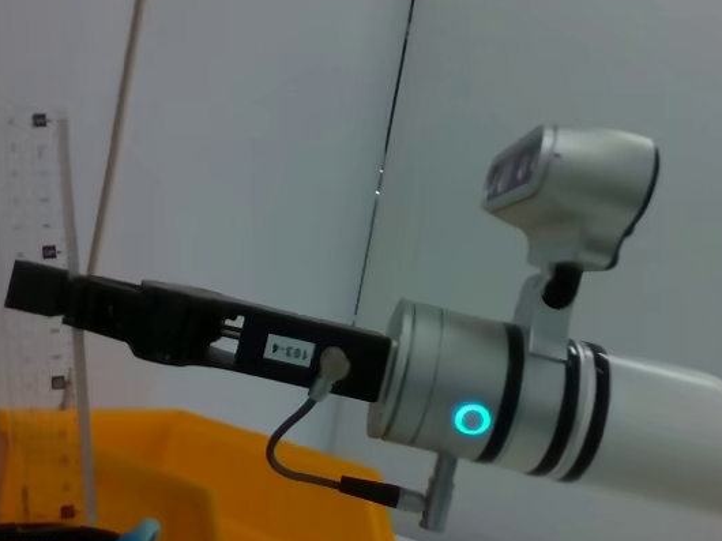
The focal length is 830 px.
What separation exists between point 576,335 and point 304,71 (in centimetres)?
35.9

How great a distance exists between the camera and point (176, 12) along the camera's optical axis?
0.575 meters

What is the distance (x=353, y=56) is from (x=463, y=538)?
48.9 centimetres

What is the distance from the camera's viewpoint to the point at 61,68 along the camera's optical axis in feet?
1.637

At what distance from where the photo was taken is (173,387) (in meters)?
0.634

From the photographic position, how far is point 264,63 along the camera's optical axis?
675mm

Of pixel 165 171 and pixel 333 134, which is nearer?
pixel 165 171

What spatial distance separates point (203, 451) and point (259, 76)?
0.297 m

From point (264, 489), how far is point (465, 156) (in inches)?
17.93

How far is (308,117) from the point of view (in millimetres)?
747

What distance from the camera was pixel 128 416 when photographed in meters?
0.567

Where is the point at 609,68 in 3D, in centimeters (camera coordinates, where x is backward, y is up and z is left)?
(-81.7, 19.6, -24.2)

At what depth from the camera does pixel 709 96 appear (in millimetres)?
777

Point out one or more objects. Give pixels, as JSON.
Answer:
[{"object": "ruler", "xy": [53, 201]}]

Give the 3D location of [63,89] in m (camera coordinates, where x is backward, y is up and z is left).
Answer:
(-0.502, 0.107, 0.176)

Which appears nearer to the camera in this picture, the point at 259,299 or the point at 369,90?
the point at 259,299

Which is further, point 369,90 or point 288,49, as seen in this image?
point 369,90

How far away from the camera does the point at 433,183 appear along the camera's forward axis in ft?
2.886
